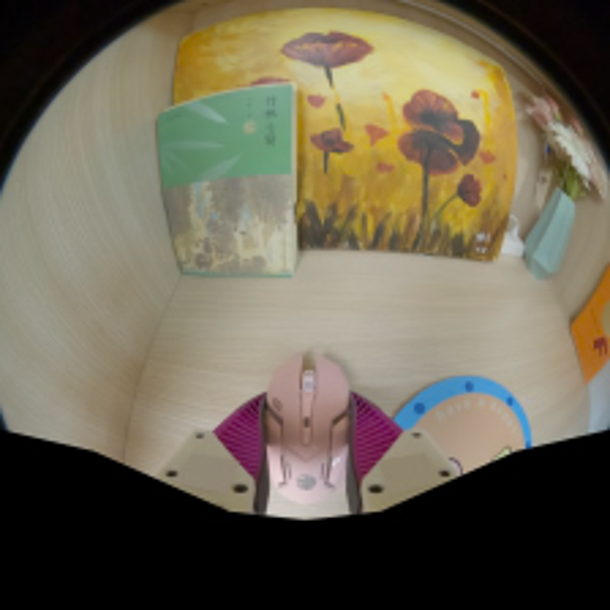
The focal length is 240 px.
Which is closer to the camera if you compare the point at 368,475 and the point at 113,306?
The point at 368,475.
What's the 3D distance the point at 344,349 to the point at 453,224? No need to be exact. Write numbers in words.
Two hundred thirty-nine millimetres.
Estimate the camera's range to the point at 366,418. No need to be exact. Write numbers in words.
One hundred nineteen millimetres.
